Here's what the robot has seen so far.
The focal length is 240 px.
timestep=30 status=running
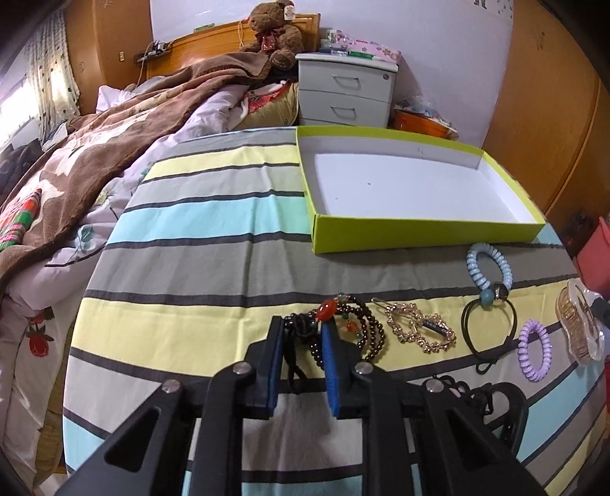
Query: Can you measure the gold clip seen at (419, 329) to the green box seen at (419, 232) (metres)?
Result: 0.067
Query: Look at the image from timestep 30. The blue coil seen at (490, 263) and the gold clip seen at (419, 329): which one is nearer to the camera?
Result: gold clip
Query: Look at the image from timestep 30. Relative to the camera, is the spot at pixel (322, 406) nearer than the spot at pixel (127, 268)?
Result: Yes.
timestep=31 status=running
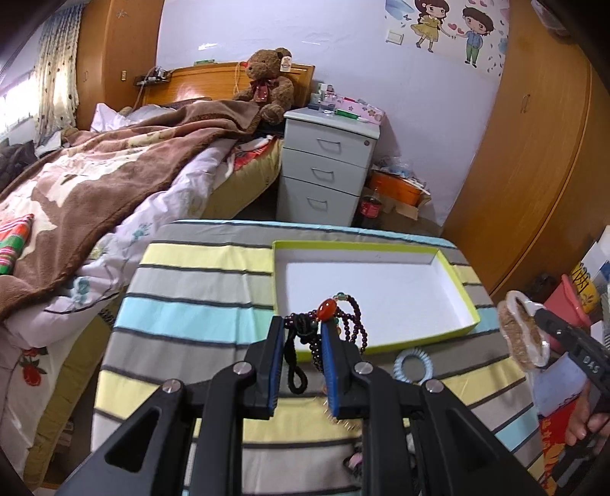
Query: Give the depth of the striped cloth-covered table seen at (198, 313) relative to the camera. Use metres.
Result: 0.246
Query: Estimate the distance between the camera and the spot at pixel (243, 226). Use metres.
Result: 0.368
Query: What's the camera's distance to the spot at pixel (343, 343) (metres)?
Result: 0.094
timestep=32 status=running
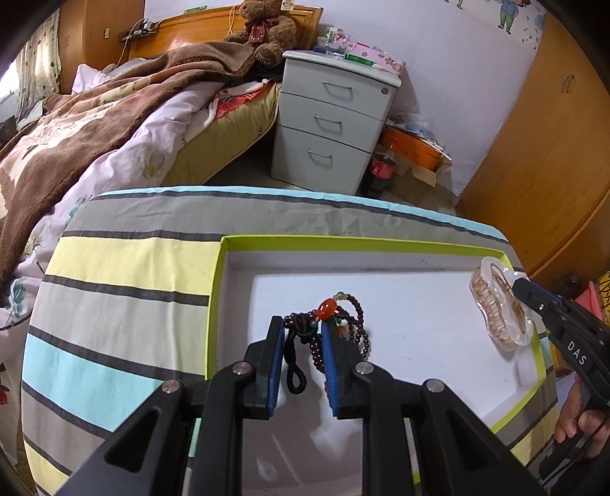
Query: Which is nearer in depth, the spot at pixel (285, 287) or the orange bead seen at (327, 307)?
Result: orange bead seen at (327, 307)
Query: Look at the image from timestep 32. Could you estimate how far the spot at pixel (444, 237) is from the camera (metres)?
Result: 0.224
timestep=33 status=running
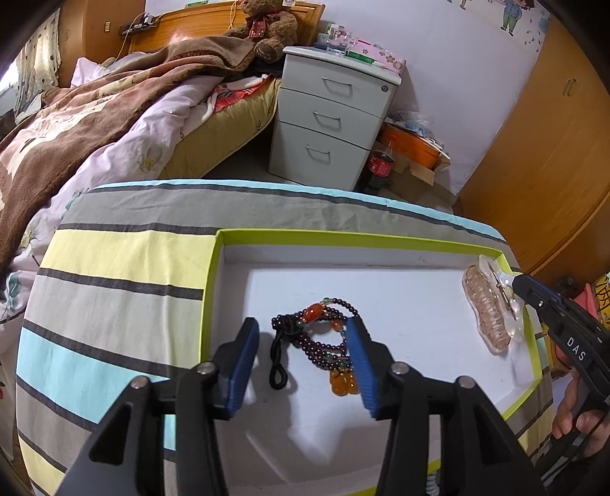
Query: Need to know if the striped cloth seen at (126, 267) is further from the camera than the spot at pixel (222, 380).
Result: Yes.
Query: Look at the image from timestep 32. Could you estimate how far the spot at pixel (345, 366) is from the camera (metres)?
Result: 0.077
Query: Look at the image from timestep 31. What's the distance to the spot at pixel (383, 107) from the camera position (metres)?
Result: 1.070
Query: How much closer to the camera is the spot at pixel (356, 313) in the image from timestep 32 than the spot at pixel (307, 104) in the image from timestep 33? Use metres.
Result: 0.554
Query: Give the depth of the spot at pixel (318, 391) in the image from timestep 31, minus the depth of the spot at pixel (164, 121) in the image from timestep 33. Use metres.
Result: -0.152
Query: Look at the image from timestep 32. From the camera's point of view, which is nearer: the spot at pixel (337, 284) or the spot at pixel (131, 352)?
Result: spot at pixel (131, 352)
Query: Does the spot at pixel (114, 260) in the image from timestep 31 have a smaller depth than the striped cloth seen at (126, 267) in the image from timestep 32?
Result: No.
